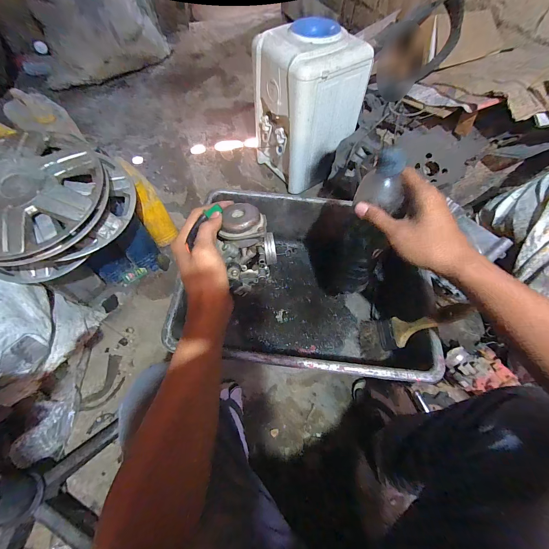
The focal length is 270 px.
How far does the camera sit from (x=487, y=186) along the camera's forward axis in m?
0.963

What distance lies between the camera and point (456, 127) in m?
0.881

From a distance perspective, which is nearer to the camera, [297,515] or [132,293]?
[297,515]

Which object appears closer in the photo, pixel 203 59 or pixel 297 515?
pixel 297 515

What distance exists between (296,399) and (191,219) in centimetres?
64.3

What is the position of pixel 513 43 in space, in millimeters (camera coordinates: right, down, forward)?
(936, -905, 1050)

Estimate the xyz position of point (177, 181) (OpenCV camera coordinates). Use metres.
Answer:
(-0.426, -0.411, 1.180)

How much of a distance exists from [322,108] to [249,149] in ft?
1.637

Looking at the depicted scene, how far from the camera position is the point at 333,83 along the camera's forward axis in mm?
839

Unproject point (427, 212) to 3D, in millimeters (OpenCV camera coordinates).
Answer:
(168, -68, 295)

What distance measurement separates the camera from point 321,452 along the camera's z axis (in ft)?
2.319

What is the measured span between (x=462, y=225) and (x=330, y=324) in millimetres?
408

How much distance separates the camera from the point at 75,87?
1.484m

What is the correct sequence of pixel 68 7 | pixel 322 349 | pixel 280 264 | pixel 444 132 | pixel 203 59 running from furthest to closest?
pixel 203 59 → pixel 68 7 → pixel 444 132 → pixel 280 264 → pixel 322 349

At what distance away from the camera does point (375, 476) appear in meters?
0.660

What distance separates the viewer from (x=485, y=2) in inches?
43.10

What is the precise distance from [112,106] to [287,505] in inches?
74.35

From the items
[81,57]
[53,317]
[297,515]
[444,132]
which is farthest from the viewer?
[81,57]

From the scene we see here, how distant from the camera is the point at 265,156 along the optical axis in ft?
3.970

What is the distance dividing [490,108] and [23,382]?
151.5 centimetres

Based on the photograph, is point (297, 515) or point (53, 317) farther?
point (53, 317)

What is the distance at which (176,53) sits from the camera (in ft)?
5.530

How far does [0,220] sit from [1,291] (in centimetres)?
22.9
